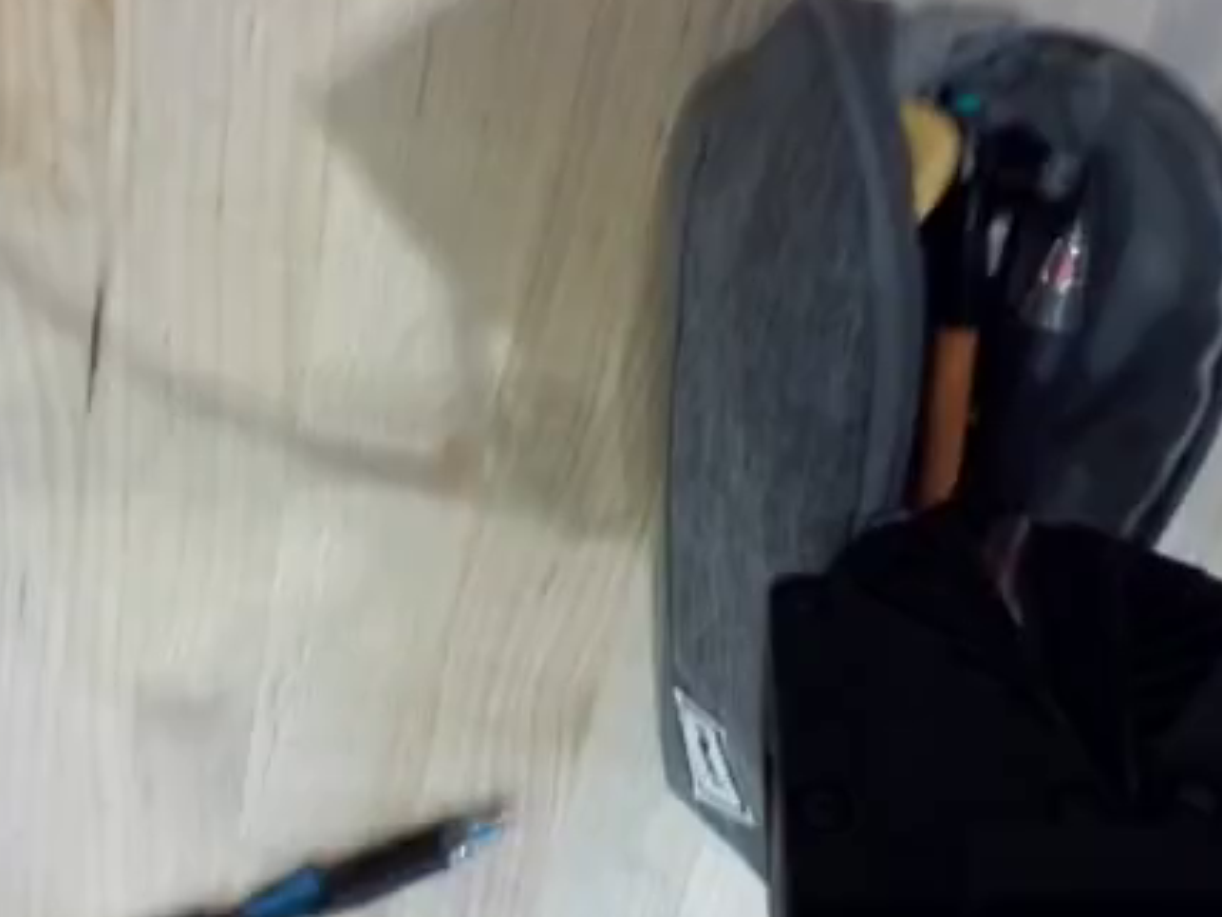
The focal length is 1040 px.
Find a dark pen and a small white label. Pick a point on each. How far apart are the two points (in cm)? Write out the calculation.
Dark pen: at (337, 887), depth ≈ 30.3 cm
Small white label: at (705, 736), depth ≈ 26.5 cm
Gap in the image plane ≈ 12.2 cm
Depth gap = 30.3 − 26.5 = 3.8 cm
Straight-line distance = √(gap in the image plane² + depth gap²) = √(12.2² + 3.8²) = 12.8 cm
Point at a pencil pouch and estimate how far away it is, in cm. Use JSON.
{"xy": [793, 257], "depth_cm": 20.7}
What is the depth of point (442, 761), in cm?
30.1
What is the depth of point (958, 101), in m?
0.23
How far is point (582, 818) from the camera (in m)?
0.32
